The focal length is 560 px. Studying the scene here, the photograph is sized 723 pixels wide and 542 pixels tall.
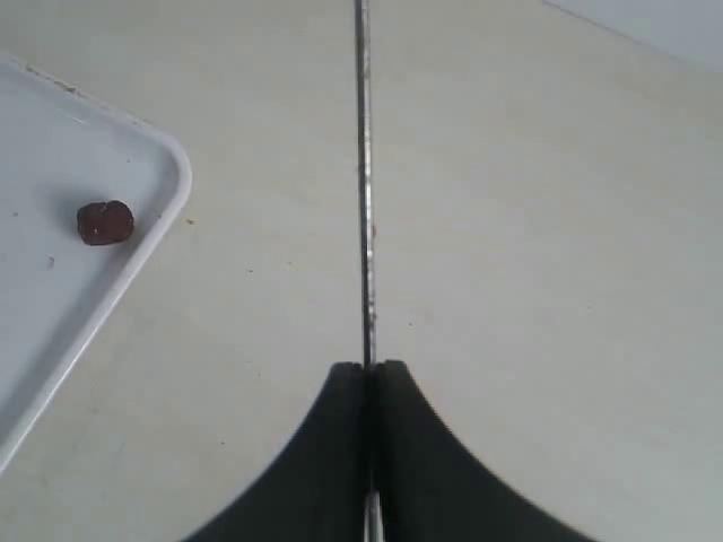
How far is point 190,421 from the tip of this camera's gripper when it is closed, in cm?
17.6

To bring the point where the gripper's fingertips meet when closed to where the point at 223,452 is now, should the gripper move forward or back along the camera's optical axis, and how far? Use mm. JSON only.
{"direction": "forward", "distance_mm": 145}

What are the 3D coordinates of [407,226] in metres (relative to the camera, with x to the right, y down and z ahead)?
(0.027, -0.013, 0.312)

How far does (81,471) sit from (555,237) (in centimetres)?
26.9

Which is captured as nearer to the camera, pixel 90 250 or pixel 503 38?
pixel 90 250

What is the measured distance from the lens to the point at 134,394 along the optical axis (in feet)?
0.882

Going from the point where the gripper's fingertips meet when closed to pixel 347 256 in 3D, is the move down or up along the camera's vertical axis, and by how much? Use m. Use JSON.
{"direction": "up", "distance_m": 0.029}

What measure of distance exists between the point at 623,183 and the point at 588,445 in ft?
0.504

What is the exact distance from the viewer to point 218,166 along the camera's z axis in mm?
312

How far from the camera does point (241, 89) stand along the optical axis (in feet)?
1.078

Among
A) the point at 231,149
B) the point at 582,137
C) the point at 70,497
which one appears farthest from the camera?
the point at 582,137

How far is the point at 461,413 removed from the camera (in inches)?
11.11

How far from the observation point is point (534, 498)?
273 mm

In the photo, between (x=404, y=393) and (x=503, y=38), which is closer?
(x=404, y=393)

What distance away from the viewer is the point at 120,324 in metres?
0.278

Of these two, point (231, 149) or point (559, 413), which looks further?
point (231, 149)

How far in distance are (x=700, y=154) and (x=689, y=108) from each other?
0.032 m

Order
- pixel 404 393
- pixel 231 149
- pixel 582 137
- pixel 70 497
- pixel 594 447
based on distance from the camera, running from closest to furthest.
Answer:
1. pixel 404 393
2. pixel 70 497
3. pixel 594 447
4. pixel 231 149
5. pixel 582 137

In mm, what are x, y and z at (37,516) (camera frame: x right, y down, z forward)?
(-143, 119, 248)

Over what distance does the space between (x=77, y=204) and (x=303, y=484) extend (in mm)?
267

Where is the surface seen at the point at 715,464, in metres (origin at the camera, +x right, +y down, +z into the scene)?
(0.182, 0.110, 0.287)

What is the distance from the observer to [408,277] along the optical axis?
302mm

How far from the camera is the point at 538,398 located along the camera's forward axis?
0.289m

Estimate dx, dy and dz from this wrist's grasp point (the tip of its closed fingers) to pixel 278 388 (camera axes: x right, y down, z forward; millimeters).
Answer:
(-42, 36, 157)

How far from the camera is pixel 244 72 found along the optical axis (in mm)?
332

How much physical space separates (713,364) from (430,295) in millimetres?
157

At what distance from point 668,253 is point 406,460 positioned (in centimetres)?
29.9
